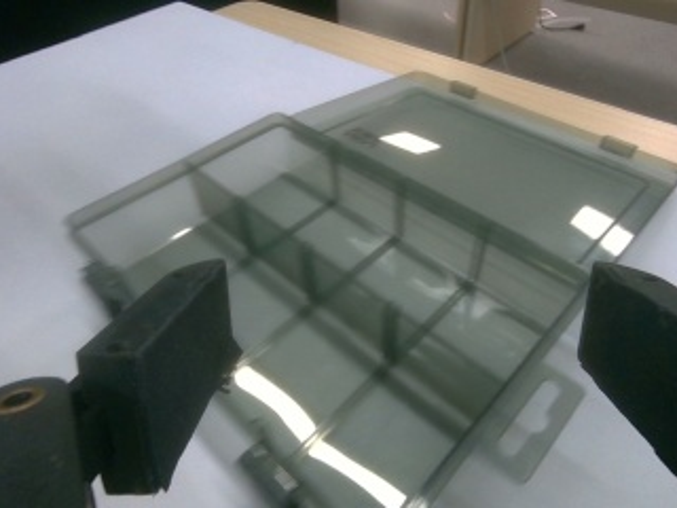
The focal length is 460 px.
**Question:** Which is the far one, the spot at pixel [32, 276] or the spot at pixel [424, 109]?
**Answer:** spot at pixel [424, 109]

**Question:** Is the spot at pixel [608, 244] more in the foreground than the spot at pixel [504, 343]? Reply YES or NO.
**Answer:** NO.

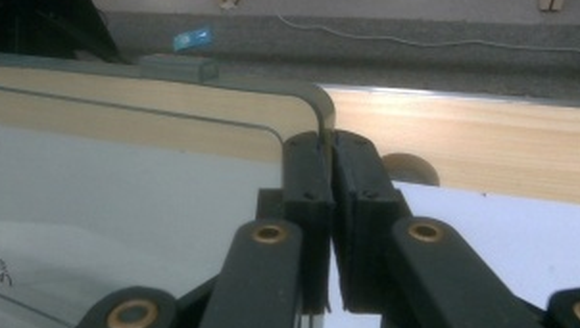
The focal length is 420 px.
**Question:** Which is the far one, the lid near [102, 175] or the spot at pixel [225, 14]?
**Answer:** spot at pixel [225, 14]

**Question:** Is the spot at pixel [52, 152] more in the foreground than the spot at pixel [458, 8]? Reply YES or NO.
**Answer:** YES.

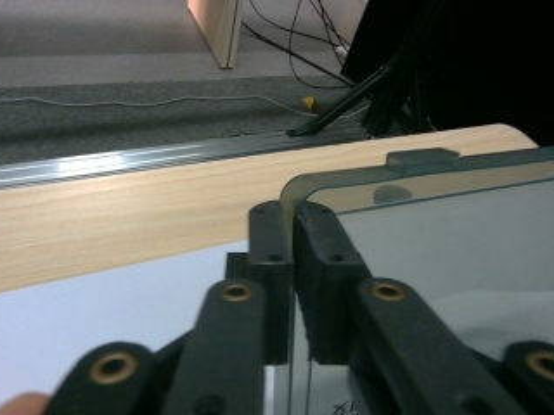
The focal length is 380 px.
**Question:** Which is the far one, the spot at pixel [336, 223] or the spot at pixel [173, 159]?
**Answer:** spot at pixel [173, 159]

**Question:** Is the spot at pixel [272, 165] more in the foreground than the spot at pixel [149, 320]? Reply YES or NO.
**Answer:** NO.

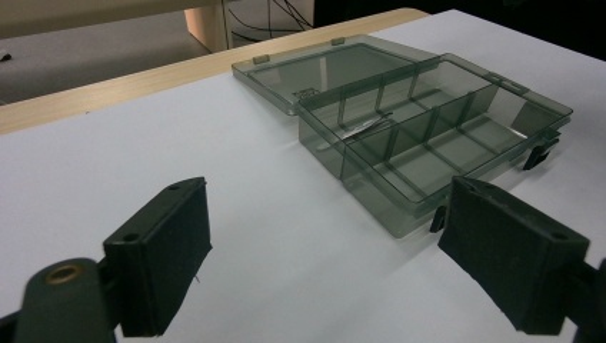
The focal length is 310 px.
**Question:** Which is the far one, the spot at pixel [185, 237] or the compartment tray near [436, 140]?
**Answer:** compartment tray near [436, 140]

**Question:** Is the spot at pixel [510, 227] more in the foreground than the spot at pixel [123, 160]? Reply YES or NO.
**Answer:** YES.

